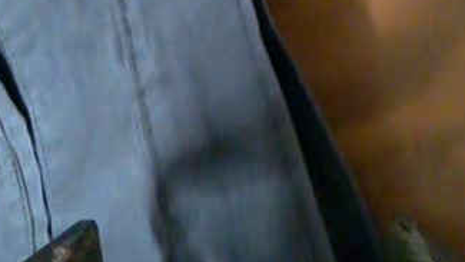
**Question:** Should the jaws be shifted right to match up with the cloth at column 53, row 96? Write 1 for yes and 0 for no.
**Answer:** 0

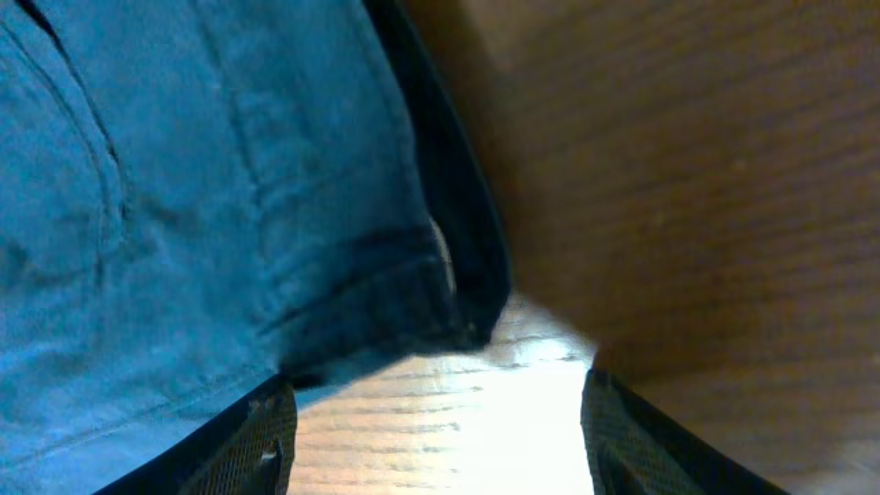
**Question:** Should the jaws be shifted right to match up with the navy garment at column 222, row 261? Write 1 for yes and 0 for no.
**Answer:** 0

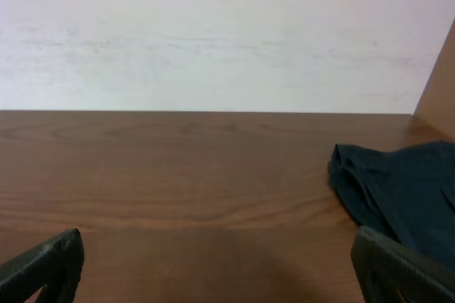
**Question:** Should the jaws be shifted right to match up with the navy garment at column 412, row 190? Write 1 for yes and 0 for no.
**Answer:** 1

